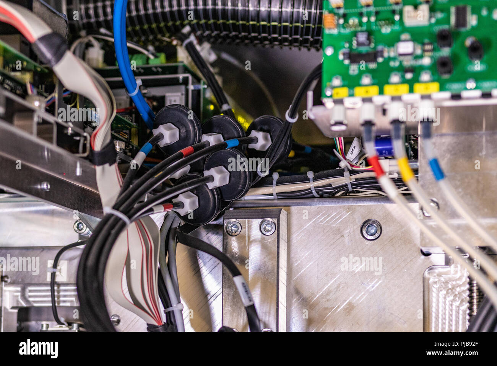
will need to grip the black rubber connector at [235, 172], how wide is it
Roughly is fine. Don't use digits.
thirty-seven millimetres
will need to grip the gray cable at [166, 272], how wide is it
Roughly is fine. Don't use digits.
five millimetres
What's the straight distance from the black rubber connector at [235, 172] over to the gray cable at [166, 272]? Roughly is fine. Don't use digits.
eighty-nine millimetres
